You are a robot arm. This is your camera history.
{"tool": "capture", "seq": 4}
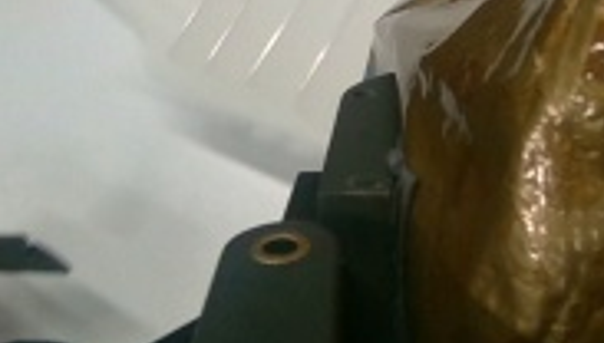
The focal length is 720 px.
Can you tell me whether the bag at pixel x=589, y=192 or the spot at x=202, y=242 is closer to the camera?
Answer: the bag at pixel x=589, y=192
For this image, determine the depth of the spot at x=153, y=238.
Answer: 14.7 inches
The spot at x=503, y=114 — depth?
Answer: 2.6 inches
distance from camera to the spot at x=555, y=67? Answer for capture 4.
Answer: 2.4 inches
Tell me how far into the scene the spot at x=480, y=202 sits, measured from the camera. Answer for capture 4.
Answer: 2.6 inches
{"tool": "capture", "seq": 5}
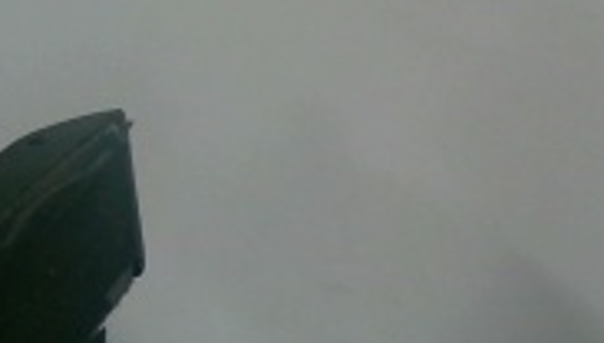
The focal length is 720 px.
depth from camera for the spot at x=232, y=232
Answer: 6.7 inches
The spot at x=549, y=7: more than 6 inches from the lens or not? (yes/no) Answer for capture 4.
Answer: no
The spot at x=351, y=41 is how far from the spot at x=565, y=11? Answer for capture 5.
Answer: 2.3 inches
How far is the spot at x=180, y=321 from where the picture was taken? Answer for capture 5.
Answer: 6.5 inches
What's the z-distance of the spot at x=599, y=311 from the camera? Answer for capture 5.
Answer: 5.7 inches
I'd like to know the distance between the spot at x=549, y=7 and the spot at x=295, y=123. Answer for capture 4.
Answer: 8.6 inches
